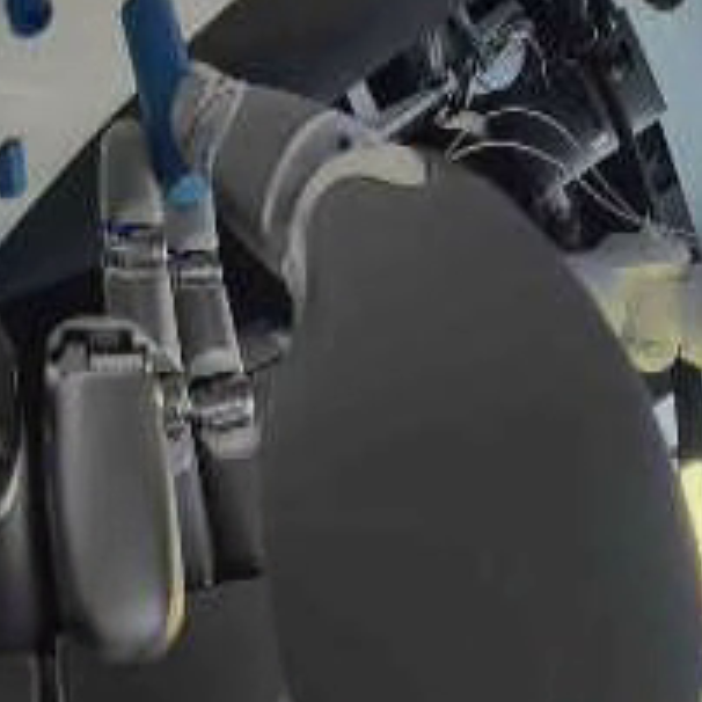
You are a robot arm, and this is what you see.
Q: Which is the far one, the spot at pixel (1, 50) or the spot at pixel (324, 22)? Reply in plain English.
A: The farther one is the spot at pixel (324, 22).
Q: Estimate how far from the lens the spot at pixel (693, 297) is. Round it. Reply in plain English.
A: Roughly 43 cm from the viewpoint.
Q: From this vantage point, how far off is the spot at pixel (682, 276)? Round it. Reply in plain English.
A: It's 44 cm away.
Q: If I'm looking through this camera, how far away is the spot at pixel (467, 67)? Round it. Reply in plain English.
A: It's roughly 128 cm from the lens.
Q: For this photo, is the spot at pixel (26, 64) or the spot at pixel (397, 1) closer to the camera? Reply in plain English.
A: The spot at pixel (26, 64).
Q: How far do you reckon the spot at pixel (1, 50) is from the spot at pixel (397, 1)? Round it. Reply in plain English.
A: Close to 37 cm.
